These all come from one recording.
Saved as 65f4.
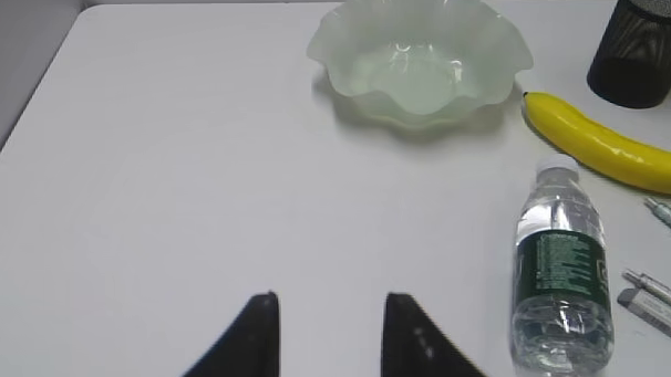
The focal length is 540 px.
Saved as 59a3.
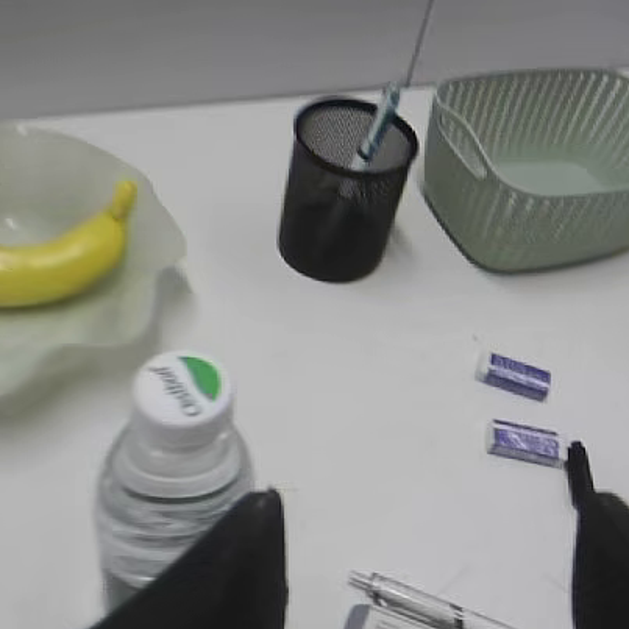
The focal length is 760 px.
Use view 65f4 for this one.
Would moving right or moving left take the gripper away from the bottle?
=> Left.
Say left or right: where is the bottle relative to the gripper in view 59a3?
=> Left.
